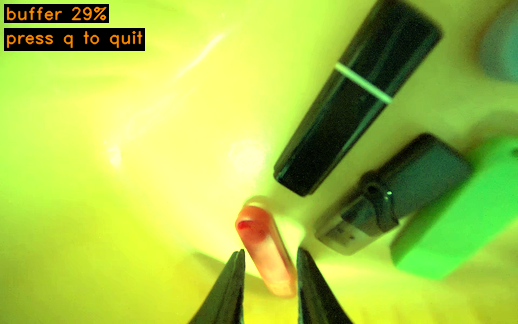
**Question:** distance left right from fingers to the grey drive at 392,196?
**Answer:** right: 4.1 cm

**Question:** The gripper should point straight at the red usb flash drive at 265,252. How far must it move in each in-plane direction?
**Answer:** left: 0.4 cm, then up: 1.4 cm

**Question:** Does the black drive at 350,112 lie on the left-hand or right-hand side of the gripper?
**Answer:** right

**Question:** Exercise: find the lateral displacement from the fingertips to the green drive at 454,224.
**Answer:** right: 6.2 cm

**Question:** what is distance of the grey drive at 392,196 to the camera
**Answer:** approx. 6.4 cm

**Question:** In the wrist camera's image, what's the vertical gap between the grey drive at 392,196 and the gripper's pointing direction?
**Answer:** up: 4.8 cm

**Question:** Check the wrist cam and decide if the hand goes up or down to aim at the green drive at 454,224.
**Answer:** up

